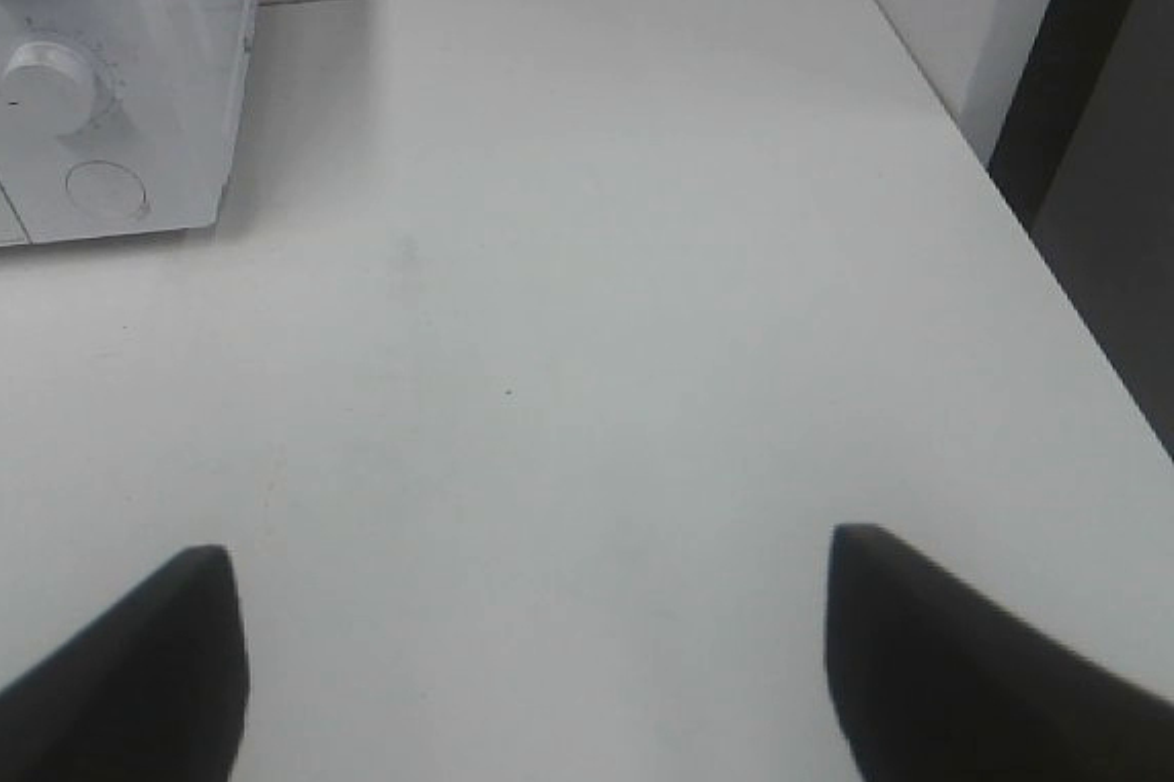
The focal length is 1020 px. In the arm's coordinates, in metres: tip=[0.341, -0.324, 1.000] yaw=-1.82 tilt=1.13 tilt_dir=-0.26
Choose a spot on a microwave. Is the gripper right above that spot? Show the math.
Microwave: at (44, 70)
Where the gripper would land: below the image
Offset right in the image ≈ -0.186 m
Offset up in the image ≈ 0.317 m
Image right, in the arm's axes = (cos(yaw), sin(yaw)) = (cos(-1.82), sin(-1.82)) = (-0.247, -0.969)
Image up, in the arm's axes = (-sin(yaw), cos(yaw)) = (0.969, -0.247)
Move = offset right × image right + offset up × image up = -0.186 × (-0.247, -0.969) + 0.317 × (0.969, -0.247) = (0.353, 0.102) m
Goal = tip + move = (0.341, -0.324) + (0.353, 0.102) = (0.694, -0.222) m
Length of the move = √(0.353² + 0.102²) = 0.367 m
Lined up (within 0.02 m)? 0.367 ≥ 0.02, so no
